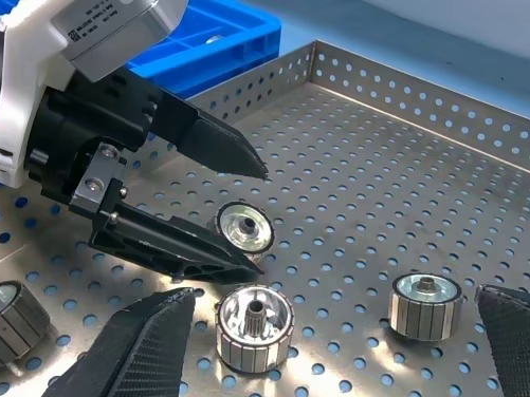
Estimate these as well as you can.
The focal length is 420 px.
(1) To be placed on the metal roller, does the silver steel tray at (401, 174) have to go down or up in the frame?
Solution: down
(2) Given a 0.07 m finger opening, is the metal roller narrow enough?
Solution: yep
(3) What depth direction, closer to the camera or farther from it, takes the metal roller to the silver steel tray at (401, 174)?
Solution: farther
